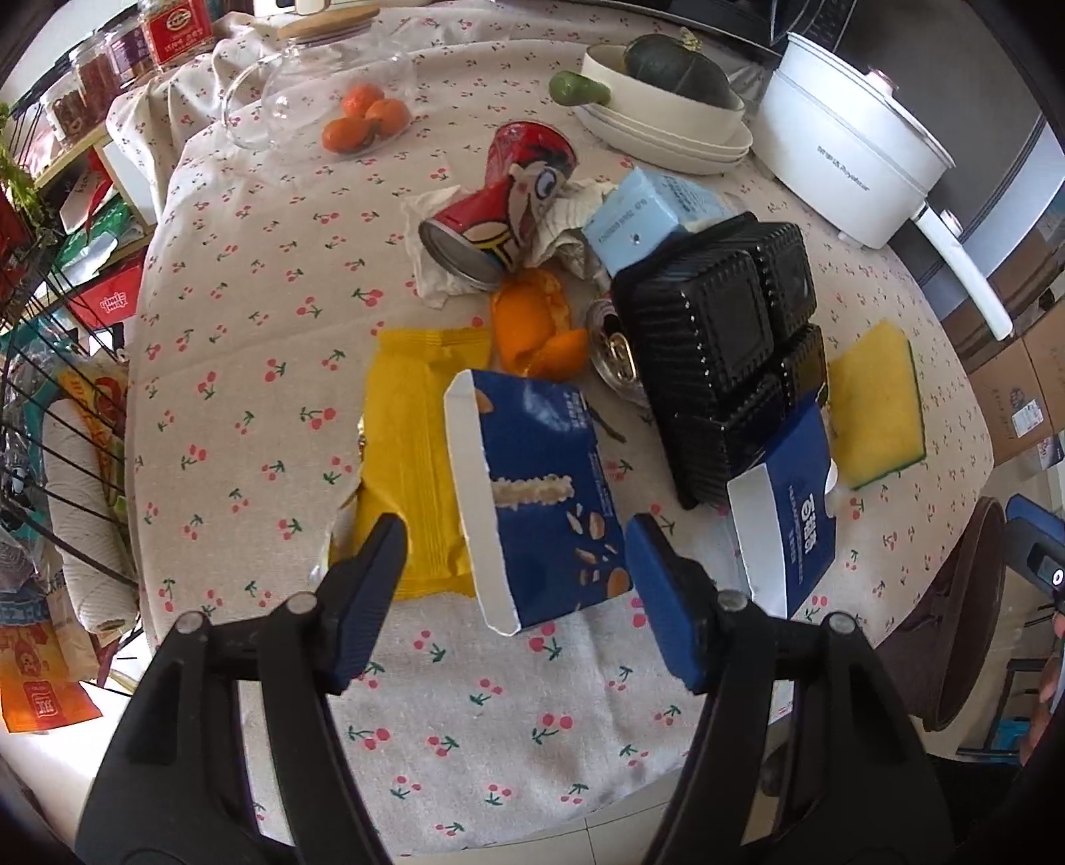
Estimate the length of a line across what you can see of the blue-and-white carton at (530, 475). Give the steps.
Real size ≈ 8.7 cm
Opposite edges: (509, 375), (560, 615)
Size in pixels = √((560 − 509)² + (615 − 375)²) = 245 px
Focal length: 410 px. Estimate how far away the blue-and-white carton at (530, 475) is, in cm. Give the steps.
Depth = focal length × real size / size in pixels = 410 × 8.7 / 245 = 14.6 cm
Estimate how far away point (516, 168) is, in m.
0.154
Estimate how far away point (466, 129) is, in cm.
28.2
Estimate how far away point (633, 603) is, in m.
0.159
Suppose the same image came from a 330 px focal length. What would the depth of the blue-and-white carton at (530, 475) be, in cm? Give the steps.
Depth = focal length × real size / size in pixels = 330 × 8.7 / 245 = 11.7 cm
